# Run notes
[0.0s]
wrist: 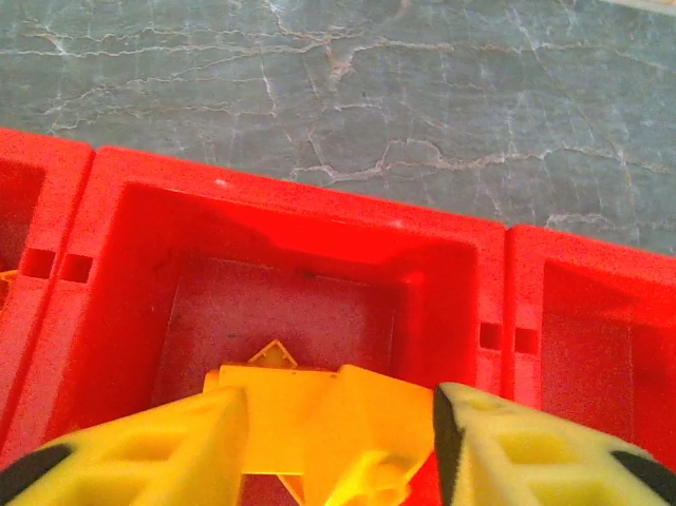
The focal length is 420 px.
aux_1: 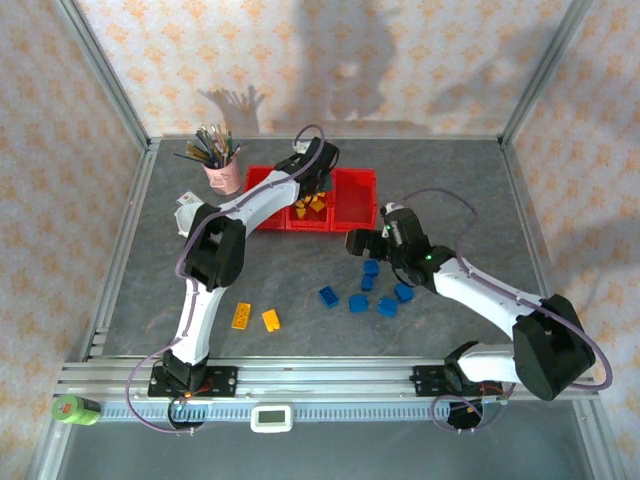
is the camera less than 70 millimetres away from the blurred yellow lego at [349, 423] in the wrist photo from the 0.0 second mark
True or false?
false
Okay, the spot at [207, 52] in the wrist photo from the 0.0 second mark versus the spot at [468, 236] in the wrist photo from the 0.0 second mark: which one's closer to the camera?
the spot at [468, 236] in the wrist photo from the 0.0 second mark
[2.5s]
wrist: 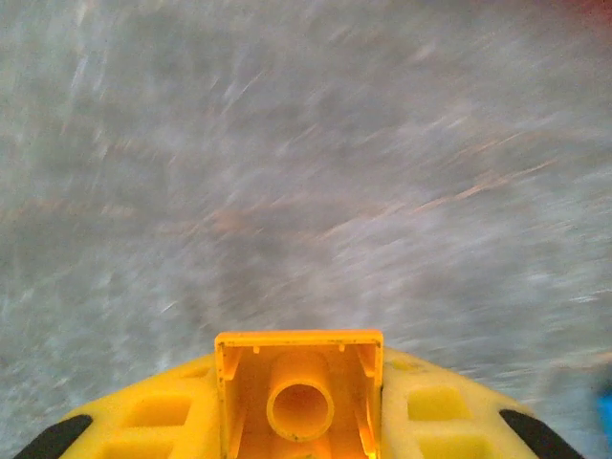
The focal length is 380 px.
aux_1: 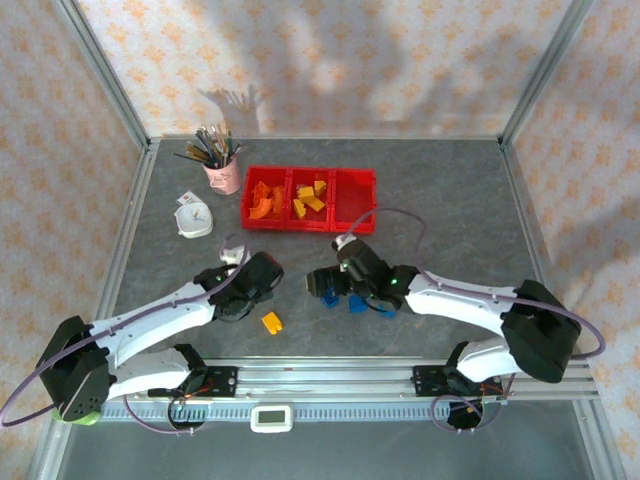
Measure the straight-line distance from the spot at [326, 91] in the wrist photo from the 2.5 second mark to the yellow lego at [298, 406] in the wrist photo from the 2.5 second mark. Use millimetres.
136 millimetres
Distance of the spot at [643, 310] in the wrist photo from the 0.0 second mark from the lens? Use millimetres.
164 millimetres
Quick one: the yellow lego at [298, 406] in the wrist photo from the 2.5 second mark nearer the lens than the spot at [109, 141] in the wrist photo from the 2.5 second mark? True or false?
true
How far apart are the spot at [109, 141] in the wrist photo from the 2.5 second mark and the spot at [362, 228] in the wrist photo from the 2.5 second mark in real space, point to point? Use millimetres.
114 millimetres
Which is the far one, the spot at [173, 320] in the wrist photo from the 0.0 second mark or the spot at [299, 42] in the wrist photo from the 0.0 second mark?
the spot at [299, 42] in the wrist photo from the 0.0 second mark
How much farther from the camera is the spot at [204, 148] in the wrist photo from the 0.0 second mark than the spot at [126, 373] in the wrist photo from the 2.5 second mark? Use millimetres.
48 millimetres
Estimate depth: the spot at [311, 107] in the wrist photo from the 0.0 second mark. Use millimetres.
213 millimetres
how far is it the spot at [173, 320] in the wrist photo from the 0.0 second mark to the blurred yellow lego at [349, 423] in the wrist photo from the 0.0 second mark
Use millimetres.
105 millimetres
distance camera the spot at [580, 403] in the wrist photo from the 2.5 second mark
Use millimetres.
178 millimetres
